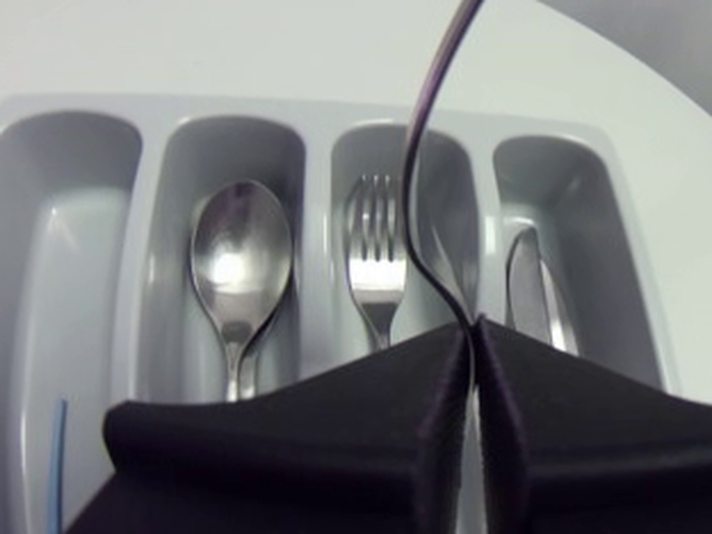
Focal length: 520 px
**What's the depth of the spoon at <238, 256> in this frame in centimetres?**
20.8 centimeters

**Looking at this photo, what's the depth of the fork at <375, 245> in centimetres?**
21.7 centimeters

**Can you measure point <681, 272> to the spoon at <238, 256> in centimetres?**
23.6 centimeters

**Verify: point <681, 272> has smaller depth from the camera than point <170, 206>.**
nope

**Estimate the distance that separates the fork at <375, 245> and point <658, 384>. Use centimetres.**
12.8 centimeters

